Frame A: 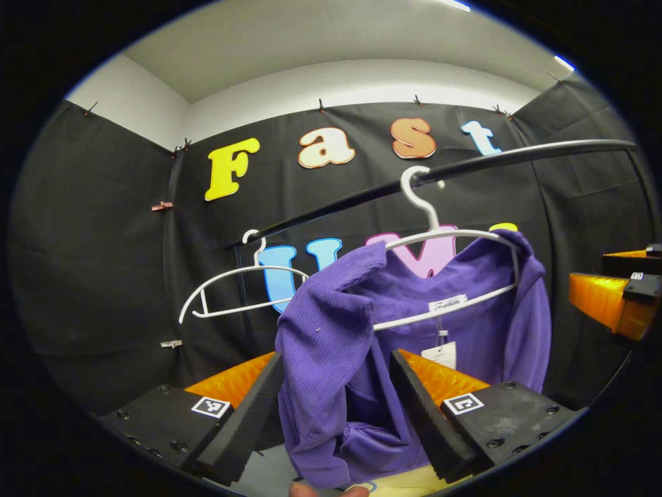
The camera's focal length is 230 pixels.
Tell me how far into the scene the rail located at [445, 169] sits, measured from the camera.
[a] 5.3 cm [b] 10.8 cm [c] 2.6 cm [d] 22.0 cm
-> d
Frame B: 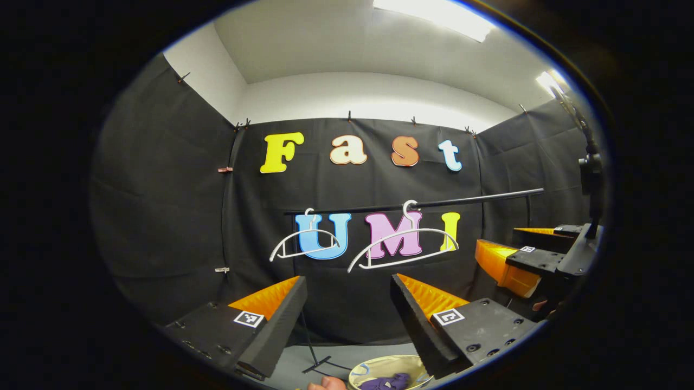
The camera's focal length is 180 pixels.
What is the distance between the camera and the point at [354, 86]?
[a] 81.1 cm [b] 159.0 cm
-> b
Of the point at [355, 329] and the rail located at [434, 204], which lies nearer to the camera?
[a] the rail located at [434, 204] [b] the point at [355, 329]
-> a
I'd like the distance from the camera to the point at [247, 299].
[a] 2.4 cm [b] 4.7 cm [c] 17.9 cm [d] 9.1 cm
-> d
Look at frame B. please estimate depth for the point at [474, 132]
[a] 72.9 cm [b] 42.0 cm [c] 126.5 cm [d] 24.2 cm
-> c
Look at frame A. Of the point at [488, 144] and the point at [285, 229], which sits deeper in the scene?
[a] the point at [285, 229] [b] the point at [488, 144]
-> b
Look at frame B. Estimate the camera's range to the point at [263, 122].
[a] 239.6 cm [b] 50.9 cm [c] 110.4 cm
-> c
